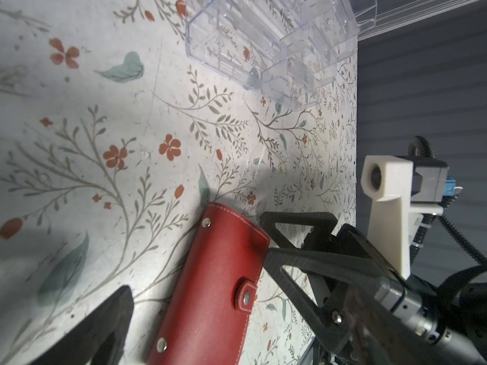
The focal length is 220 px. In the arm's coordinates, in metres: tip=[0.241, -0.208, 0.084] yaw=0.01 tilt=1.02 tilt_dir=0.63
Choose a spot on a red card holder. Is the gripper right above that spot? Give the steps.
Red card holder: pixel (202, 331)
Where the gripper would land: (152, 262)
Gap right in the image: about 0.021 m
Gap up in the image: about -0.041 m
Image right, in the arm's axes = (cos(yaw), sin(yaw)) = (cos(0.01), sin(0.01)) = (1.000, 0.010)
Image up, in the arm's axes = (-sin(yaw), cos(yaw)) = (-0.010, 1.000)
Move = gap right * image right + gap up * image up = 0.021 * (1.000, 0.010) + (-0.041) * (-0.010, 1.000) = (0.021, -0.041) m
New position = tip + move = (0.241, -0.208) + (0.021, -0.041) = (0.262, -0.249) m
Length of the move = sqrt(0.021^2 + (-0.041)^2) = 0.046 m
Lined up (within 0.02 m)? 0.046 >= 0.02, so no
